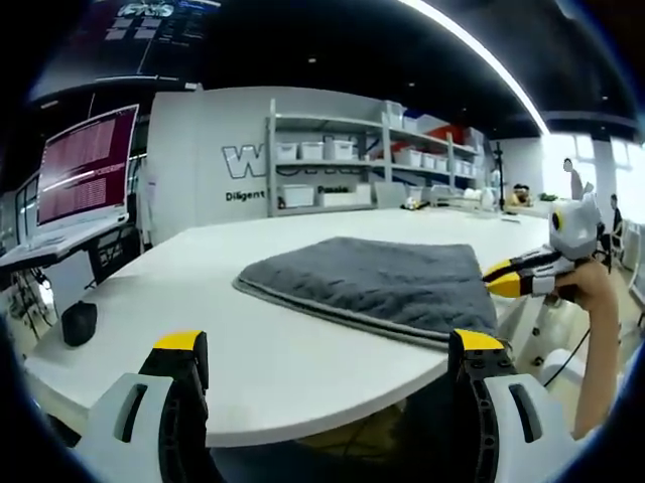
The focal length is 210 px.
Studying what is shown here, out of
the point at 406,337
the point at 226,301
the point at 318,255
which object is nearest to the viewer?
the point at 406,337

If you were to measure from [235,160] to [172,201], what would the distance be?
39.26 inches

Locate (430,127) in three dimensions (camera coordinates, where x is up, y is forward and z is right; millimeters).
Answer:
(2451, 3746, 2246)

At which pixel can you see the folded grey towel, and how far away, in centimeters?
(378, 282), 27.0 centimeters

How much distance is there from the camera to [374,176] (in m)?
3.301

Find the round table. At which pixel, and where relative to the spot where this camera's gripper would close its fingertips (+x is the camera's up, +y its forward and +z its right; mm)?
(302, 352), offset (-46, 42, -18)

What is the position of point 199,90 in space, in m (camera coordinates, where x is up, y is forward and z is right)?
(2.014, 1.933, -1.703)

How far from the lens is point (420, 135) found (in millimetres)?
2850

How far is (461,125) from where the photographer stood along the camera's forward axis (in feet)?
12.814

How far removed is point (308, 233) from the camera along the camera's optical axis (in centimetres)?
68.8

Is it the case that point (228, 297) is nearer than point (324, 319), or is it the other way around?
point (324, 319)

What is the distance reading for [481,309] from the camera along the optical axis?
0.570 ft

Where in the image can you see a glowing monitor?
(86, 166)

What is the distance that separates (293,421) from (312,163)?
255.9 cm

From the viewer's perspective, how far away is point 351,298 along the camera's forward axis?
0.764 ft

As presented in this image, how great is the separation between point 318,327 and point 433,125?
5.013 metres

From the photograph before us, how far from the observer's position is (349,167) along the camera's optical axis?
3.172 metres

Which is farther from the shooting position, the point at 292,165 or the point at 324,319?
the point at 292,165

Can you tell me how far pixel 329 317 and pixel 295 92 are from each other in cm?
338.5

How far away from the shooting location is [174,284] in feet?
0.986
